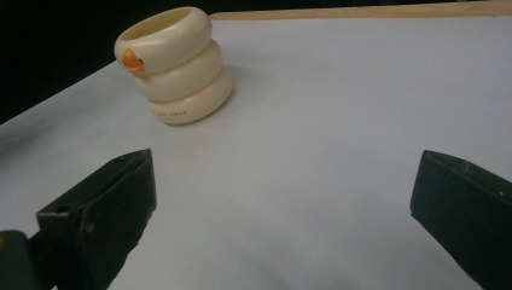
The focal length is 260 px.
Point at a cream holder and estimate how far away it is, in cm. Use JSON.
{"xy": [166, 48], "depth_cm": 23.6}
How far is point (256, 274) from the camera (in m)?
0.155
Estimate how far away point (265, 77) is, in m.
0.325
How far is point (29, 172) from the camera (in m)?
0.317
